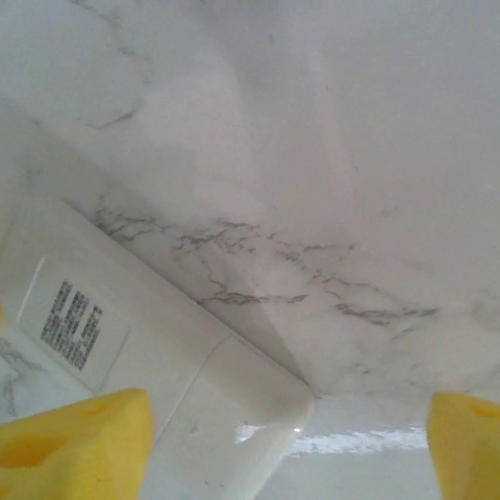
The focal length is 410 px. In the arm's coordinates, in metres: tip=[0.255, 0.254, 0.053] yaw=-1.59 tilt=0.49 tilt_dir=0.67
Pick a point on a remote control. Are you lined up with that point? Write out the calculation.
Remote control: at (142, 355)
Going straight down, the gripper lands at: (330, 359)
Error right in the picture ≈ -0.057 m
Error up in the picture ≈ 0.000 m
Picture right, in the arm's axes = (cos(yaw), sin(yaw)) = (cos(-1.59), sin(-1.59)) = (-0.019, -1.000)
Picture up, in the arm's axes = (-sin(yaw), cos(yaw)) = (1.000, -0.019)
Move = error right × picture right + error up × picture up = -0.057 × (-0.019, -1.000) + 0.000 × (1.000, -0.019) = (0.001, 0.057) m
Target = tip + move = (0.255, 0.254) + (0.001, 0.057) = (0.256, 0.311) m
Length of the move = √(0.001² + 0.057²) = 0.057 m
Lined up (within 0.02 m)? 0.057 ≥ 0.02, so no
